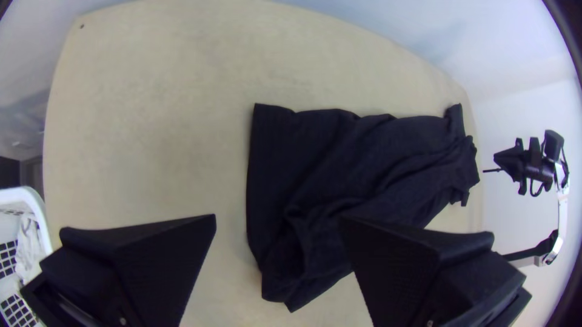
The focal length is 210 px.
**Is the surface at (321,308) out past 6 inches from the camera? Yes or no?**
Yes.

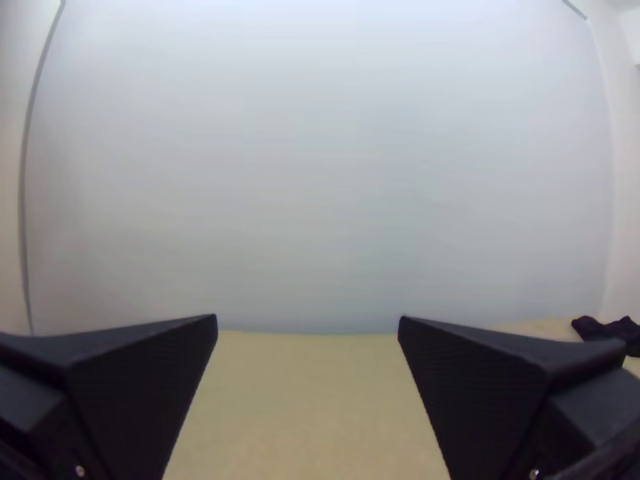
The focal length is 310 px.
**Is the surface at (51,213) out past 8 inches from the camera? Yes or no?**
Yes.

